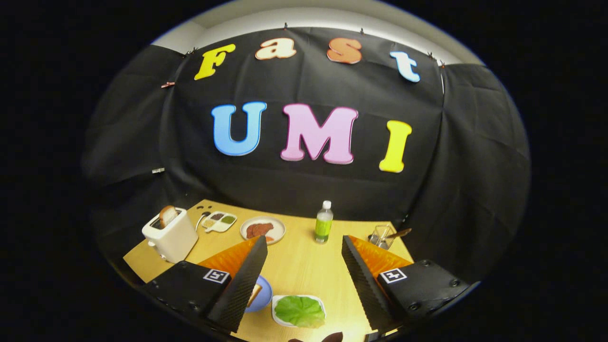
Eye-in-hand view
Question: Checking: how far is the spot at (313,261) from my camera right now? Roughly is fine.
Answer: 0.47 metres

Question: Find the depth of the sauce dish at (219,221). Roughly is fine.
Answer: 0.63 metres

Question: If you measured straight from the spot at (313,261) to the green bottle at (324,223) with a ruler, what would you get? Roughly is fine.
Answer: 0.17 metres

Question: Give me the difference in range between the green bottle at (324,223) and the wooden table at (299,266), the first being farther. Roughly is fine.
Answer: 0.09 metres

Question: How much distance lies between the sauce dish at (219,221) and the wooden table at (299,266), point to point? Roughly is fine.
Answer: 0.45 metres

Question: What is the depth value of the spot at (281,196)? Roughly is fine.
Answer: 0.82 metres

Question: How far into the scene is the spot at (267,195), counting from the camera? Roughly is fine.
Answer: 0.83 metres

